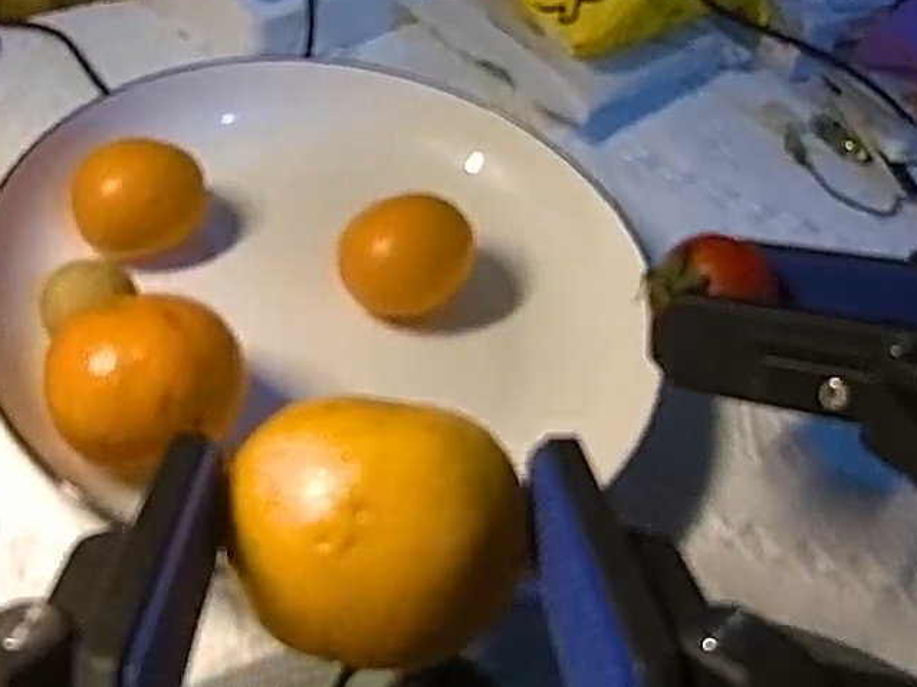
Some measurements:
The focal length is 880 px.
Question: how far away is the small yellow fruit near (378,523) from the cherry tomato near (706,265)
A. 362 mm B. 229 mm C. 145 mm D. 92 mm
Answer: D

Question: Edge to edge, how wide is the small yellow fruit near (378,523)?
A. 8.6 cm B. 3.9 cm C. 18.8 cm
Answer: B

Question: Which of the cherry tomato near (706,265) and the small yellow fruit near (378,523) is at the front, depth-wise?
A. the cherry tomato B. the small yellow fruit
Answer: B

